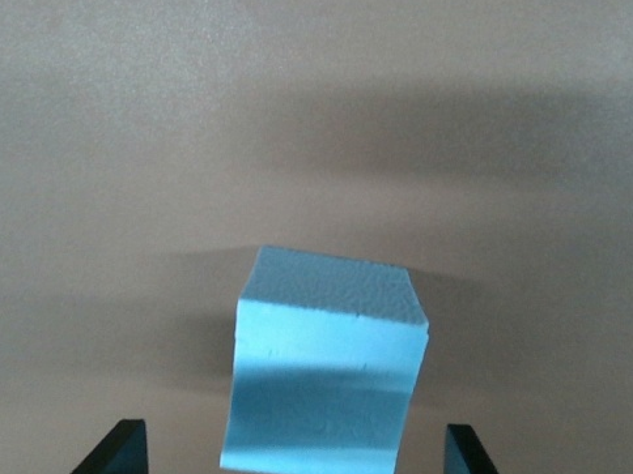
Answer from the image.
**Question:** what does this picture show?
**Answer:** it shows a light blue block on a plain greyish surface, with two dark gripper tips at the bottom edge.

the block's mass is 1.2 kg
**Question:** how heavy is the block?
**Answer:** the block's mass is 1.2 kg.

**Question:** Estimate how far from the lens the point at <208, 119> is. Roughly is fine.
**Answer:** 7 inches

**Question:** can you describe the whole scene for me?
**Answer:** a light blue block sits on a plain greyish-beige surface, near the bottom of the view. two dark gripper tips poke in at the bottom edge, one on either side of it. soft shadows fall across the surface and the block.

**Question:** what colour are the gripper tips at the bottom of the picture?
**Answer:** they're black or very dark.

